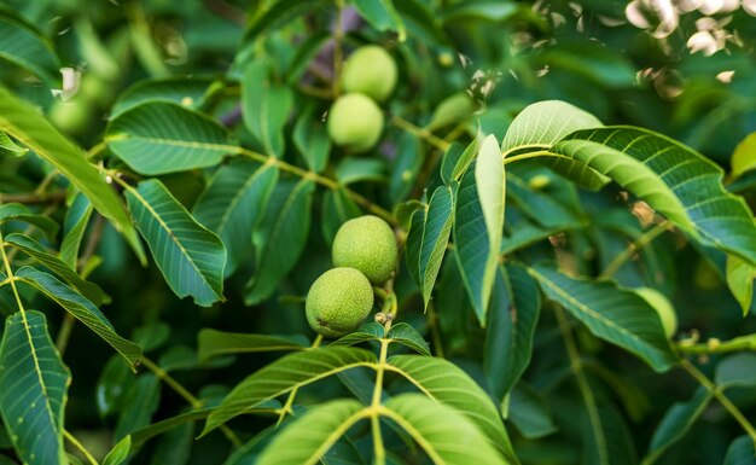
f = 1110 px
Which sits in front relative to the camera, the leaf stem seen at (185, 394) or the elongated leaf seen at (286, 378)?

elongated leaf

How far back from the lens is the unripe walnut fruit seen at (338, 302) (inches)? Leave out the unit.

25

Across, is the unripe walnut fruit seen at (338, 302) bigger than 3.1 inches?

no

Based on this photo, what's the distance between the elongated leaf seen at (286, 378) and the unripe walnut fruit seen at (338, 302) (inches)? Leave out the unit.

3

